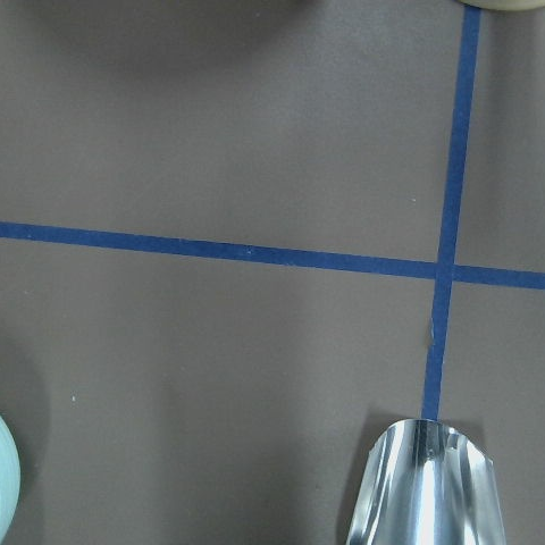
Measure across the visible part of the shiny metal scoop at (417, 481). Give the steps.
Actual size: about 7.6 cm
Opposite edges: (362, 481), (494, 481)
Size in pixels = 494 - 362 = 132 px
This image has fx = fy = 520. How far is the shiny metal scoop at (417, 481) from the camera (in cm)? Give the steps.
Depth = focal length * actual size / size in pixels = 520 * 7.6 / 132 = 29.9 cm
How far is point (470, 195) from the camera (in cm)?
31.5
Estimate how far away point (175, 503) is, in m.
0.33
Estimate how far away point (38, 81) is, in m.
0.33
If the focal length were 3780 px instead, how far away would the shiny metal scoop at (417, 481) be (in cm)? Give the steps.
Depth = focal length * actual size / size in pixels = 3780 * 7.6 / 132 = 217.6 cm
